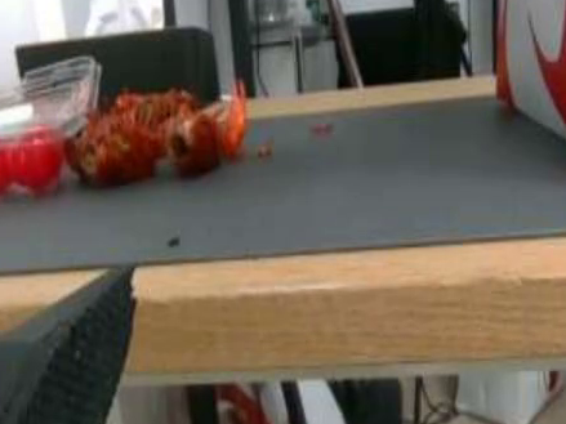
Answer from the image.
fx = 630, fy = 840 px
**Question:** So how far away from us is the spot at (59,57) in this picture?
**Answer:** 816 mm.

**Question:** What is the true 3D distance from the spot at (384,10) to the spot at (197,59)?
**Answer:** 2164 mm.

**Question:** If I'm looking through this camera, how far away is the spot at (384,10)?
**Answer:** 2825 mm.

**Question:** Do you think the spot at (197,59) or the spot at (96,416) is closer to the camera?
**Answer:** The spot at (96,416).

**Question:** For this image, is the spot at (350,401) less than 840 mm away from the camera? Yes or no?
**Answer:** No.

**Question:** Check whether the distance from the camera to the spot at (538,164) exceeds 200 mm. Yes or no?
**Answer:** Yes.

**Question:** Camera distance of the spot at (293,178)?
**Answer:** 346 mm.

